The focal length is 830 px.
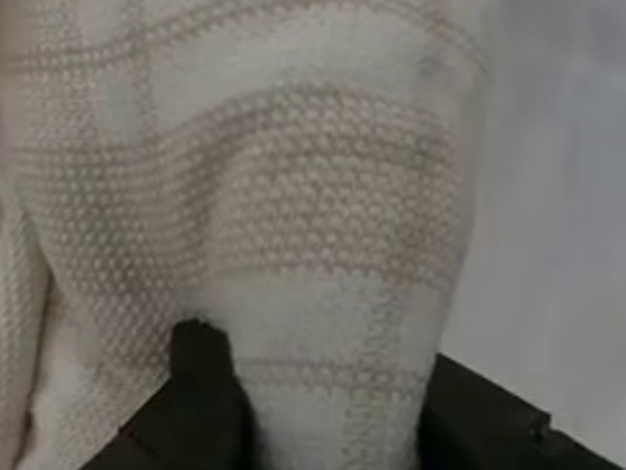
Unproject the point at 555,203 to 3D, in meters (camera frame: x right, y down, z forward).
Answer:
(0.050, -0.007, 0.178)

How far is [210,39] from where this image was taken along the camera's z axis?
3.97 inches

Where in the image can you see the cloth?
(325,463)

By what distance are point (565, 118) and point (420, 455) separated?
0.120 meters

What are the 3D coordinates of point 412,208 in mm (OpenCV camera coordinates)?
(10, -3, 91)

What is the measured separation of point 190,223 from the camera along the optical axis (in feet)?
0.337

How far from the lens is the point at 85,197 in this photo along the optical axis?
0.113 m

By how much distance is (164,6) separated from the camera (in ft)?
0.344

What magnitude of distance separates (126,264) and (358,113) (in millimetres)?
40

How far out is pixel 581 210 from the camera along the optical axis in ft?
0.593

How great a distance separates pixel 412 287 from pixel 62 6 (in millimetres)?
64

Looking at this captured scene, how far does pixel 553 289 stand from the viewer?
0.579ft

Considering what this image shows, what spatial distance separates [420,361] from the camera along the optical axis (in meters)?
0.088

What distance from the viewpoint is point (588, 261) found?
7.11 inches

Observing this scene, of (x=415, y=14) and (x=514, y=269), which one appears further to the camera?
(x=514, y=269)

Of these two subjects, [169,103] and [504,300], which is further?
[504,300]

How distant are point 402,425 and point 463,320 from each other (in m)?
0.090

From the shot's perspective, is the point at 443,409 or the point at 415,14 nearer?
the point at 443,409
